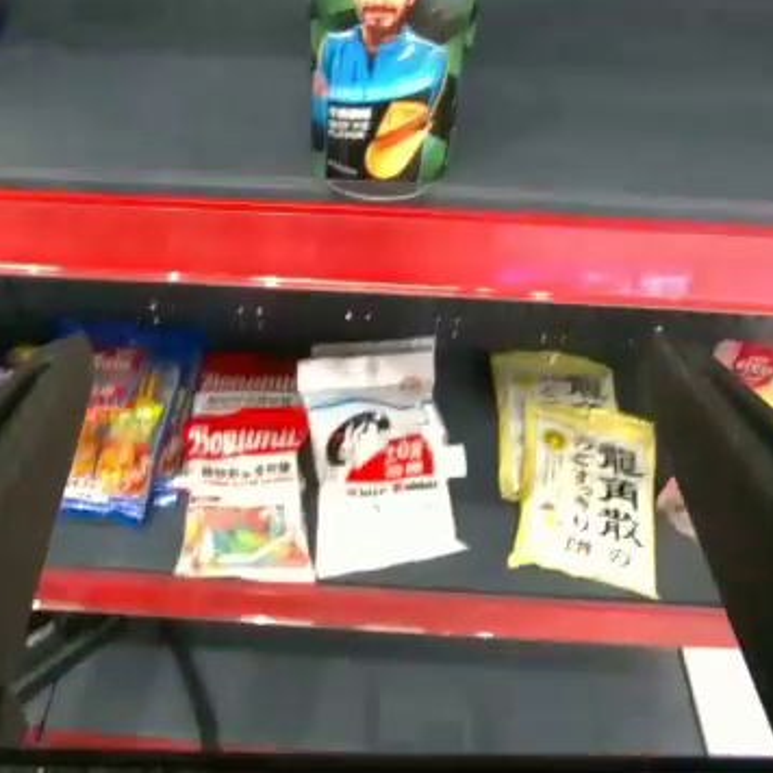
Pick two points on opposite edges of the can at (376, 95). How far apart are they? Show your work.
Real size ≈ 5.9 cm
Edge pixels: (313, 95), (457, 95)
Size in the image = 457 − 313 = 144 px
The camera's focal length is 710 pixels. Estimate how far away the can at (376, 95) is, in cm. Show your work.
Distance from the camera = focal length × real size / size in the image = 710 × 5.9 / 144 = 29.1 cm
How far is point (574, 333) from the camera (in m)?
0.807
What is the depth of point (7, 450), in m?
0.094
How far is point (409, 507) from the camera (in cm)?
67.7
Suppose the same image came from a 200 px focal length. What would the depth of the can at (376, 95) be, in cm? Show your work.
Distance from the camera = focal length × real size / size in the image = 200 × 5.9 / 144 = 8.2 cm
